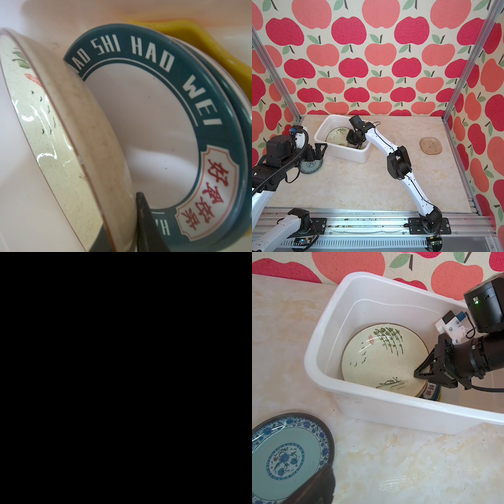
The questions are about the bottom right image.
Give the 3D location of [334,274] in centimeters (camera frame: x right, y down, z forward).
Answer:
(-12.0, -28.2, 57.0)

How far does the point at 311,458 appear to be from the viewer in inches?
14.89

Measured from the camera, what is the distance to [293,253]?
52.7 centimetres

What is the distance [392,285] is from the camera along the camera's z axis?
1.159ft

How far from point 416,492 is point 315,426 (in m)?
0.227

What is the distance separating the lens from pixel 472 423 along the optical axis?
299 millimetres

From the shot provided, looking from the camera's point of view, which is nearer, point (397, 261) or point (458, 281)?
point (397, 261)

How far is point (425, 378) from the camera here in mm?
348

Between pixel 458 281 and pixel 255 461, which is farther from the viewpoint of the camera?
pixel 458 281

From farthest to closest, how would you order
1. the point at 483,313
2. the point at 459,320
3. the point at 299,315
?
the point at 299,315 > the point at 459,320 > the point at 483,313

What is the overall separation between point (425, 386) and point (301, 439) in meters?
0.250

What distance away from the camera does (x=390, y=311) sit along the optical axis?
0.403 m

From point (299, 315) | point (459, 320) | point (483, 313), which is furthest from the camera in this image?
point (299, 315)

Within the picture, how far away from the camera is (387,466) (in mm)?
377

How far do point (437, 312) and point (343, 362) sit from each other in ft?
0.705

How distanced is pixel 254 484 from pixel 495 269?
0.785 meters

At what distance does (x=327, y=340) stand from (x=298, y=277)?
38.2 cm

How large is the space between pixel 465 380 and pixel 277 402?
1.198 feet

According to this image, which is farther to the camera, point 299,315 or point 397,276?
point 397,276

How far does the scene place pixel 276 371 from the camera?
17.92 inches

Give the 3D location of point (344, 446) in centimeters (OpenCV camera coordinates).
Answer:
(-5.9, 12.3, 39.2)

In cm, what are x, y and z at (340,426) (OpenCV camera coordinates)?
(-7.0, 9.0, 40.9)

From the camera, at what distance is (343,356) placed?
0.376 metres
